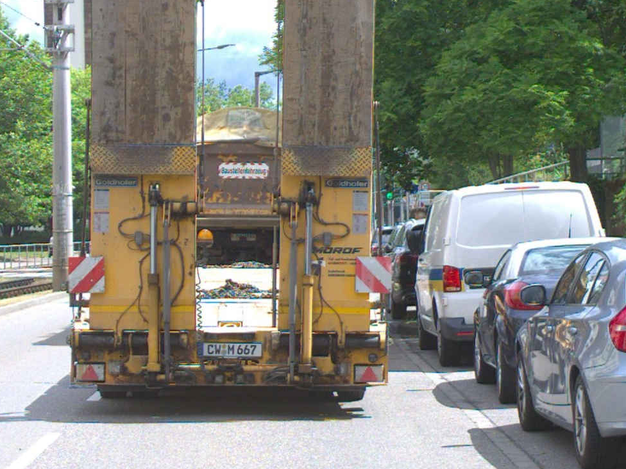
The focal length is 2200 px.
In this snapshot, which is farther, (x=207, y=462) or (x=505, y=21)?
(x=505, y=21)

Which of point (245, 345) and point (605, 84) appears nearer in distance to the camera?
point (245, 345)

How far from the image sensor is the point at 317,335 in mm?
17074

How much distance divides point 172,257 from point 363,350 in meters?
1.65

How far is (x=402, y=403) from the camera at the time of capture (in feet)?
62.1

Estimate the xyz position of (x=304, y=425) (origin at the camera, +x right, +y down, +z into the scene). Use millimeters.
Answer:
(-61, 1466, 16969)

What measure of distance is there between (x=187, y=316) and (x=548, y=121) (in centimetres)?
1131

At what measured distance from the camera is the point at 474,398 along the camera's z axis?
19.8 metres

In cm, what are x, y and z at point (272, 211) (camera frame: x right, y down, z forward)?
(-51, -29, 2806)

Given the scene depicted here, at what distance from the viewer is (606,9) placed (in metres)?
33.2

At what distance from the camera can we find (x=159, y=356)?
675 inches

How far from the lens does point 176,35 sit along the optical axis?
16.9 meters

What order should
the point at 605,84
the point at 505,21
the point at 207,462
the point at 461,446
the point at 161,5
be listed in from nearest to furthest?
1. the point at 207,462
2. the point at 461,446
3. the point at 161,5
4. the point at 605,84
5. the point at 505,21

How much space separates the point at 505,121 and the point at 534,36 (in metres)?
1.12

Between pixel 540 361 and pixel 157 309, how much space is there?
118 inches

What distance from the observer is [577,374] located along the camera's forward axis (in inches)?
576

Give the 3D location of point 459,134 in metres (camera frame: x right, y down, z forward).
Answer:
(1.88, -1.27, 28.23)

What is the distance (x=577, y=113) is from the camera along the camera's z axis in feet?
89.1

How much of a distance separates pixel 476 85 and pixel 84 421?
39.0ft

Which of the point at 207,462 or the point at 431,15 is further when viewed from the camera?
the point at 431,15

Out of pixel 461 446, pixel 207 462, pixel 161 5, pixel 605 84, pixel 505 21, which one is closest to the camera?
pixel 207 462

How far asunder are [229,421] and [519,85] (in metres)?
11.1

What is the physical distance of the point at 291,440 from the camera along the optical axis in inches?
621
